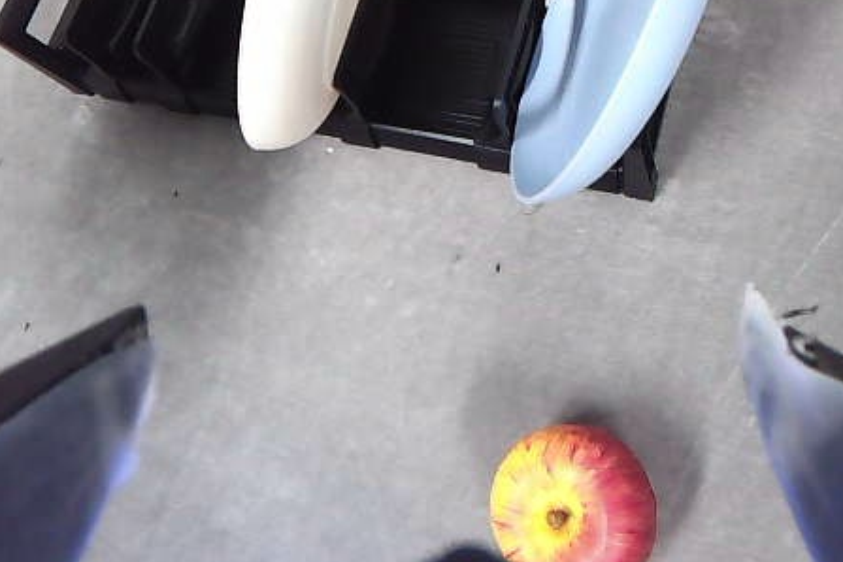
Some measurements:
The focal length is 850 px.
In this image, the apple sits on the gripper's right.
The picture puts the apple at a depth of 72mm.
